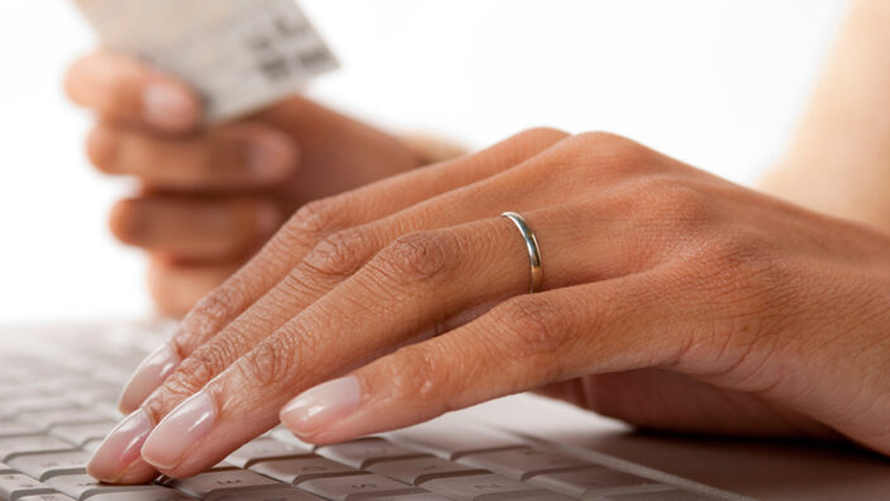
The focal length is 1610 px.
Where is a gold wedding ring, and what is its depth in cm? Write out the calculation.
Location: (531, 249)
Edges: (517, 213), (540, 289)
Size in the image = √((540 - 517)² + (289 - 213)²) = 79 px
Actual size ≈ 1.8 cm
Depth = focal length × actual size / size in the image = 1610 × 1.8 / 79 = 36.7 cm
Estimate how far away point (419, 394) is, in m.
0.333
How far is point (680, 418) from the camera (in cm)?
40.0
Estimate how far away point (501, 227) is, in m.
0.367
